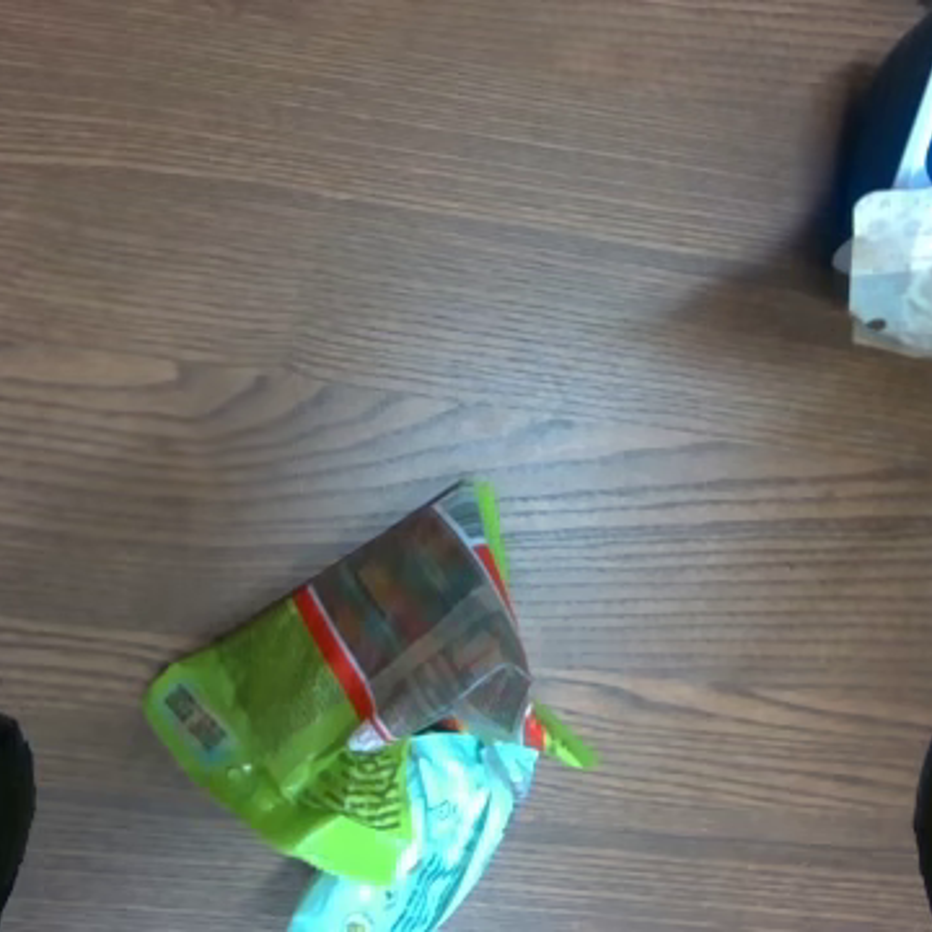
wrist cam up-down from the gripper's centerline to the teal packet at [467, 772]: 18.9 centimeters down
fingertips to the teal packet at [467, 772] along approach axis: 18.2 centimeters
